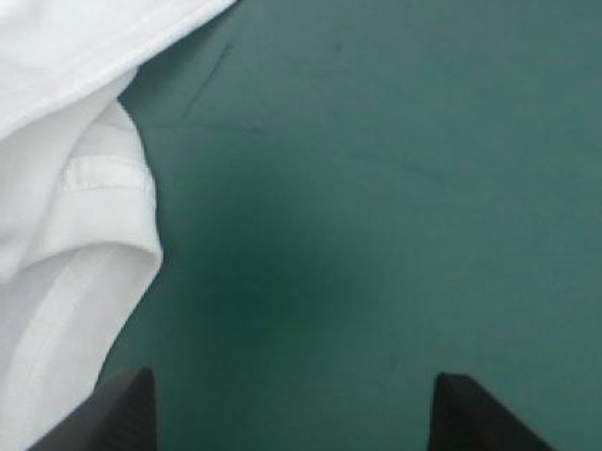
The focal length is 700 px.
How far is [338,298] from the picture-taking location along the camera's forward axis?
0.233 metres

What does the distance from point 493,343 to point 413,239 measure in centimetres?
4.5

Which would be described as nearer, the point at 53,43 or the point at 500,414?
the point at 500,414

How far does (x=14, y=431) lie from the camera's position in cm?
21.9

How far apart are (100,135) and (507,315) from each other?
145 mm

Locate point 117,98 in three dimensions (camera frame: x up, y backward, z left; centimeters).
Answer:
(4.0, -22.2, 5.8)

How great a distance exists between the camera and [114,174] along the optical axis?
21.5 cm

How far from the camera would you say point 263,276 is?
0.230 m

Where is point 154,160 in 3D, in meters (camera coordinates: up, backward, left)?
(0.021, -0.225, 0.047)

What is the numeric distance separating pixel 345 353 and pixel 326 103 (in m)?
0.083

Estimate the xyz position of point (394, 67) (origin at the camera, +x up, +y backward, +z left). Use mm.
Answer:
(51, -231, -31)

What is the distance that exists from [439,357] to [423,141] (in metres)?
0.073

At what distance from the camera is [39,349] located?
0.719ft

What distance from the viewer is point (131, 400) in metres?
0.103

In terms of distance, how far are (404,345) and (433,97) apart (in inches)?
3.25

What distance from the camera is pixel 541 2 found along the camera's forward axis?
9.25 inches

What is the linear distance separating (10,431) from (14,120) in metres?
0.097

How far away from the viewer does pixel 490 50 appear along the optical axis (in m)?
0.234

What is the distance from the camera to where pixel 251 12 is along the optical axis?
0.740 feet

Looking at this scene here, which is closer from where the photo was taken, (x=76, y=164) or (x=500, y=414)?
(x=500, y=414)
